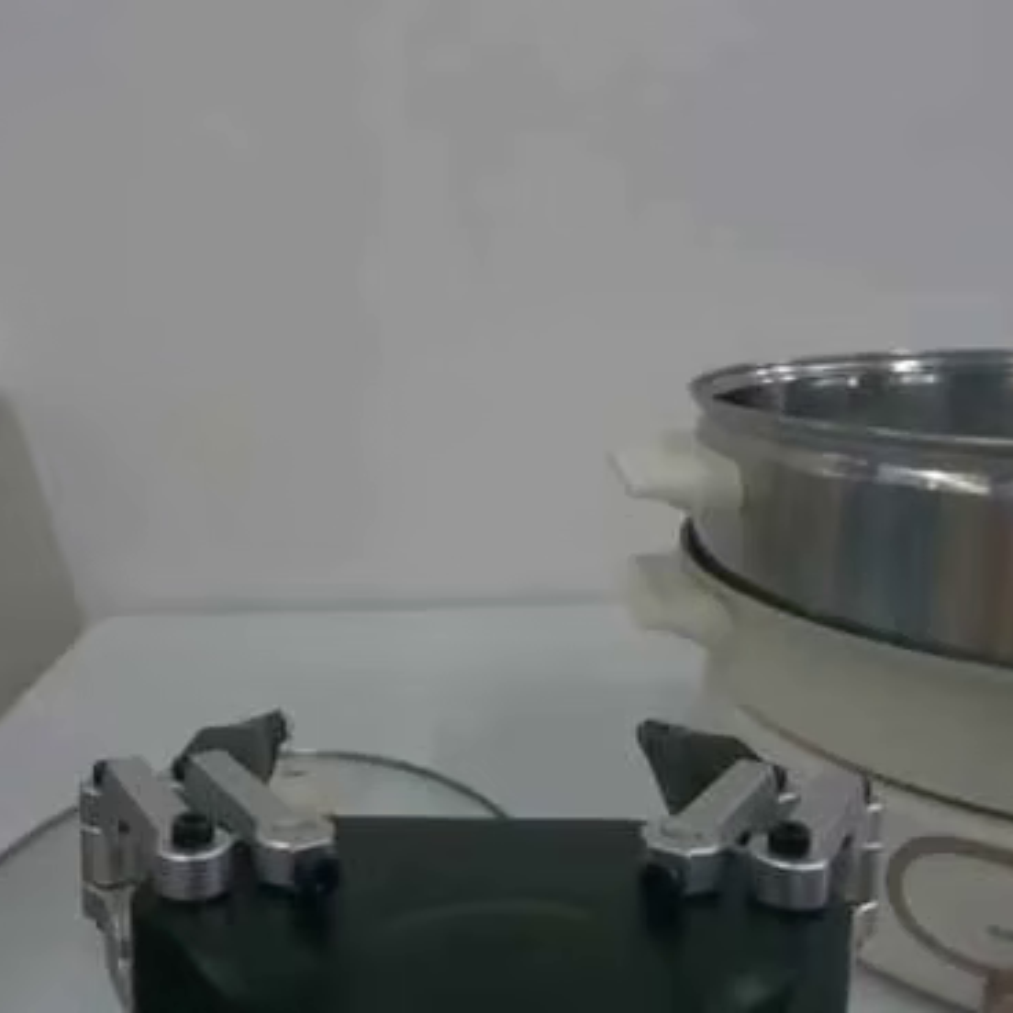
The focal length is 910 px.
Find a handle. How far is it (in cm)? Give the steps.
Position in the image: (675, 472)
Edge pixels: (617, 473), (739, 473)
Span in pixels = 739 - 617 = 122 px
Physical span ~ 5.1 cm
Distance = focal length * physical span / span in pixels = 910 * 5.1 / 122 = 38.0 cm
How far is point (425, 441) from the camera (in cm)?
73.2
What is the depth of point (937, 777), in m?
0.33
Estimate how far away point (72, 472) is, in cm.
75.6
